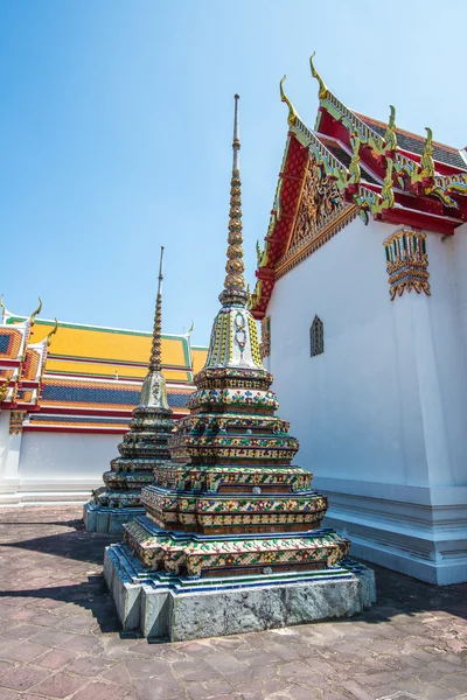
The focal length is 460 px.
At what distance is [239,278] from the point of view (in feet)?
16.7

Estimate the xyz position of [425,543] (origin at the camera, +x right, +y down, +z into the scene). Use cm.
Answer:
(206, 208, 490)

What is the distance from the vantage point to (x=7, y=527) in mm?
8453

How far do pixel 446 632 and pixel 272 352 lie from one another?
6619 millimetres

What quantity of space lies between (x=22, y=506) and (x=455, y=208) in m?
12.5

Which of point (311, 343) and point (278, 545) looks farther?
point (311, 343)

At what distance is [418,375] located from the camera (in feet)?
17.7

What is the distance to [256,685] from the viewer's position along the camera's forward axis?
8.20 feet

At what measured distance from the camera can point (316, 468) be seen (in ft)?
24.4

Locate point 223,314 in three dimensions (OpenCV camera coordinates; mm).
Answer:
(-108, -386, 4949)

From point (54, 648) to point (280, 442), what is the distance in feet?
7.56

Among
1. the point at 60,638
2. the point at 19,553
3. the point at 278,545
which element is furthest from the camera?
the point at 19,553

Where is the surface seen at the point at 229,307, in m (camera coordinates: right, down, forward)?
(-0.05, -0.47, 5.03)

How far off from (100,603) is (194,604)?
47.4 inches

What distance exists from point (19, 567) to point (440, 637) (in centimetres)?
447

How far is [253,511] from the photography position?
3766 millimetres

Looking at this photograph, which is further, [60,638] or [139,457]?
[139,457]

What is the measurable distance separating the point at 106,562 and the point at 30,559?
1862mm

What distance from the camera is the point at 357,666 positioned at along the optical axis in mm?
2756

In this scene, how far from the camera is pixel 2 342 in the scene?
549 inches

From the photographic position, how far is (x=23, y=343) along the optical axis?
1405cm

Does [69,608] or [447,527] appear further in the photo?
[447,527]

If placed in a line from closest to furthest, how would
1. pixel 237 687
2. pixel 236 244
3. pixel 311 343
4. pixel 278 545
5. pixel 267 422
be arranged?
1. pixel 237 687
2. pixel 278 545
3. pixel 267 422
4. pixel 236 244
5. pixel 311 343
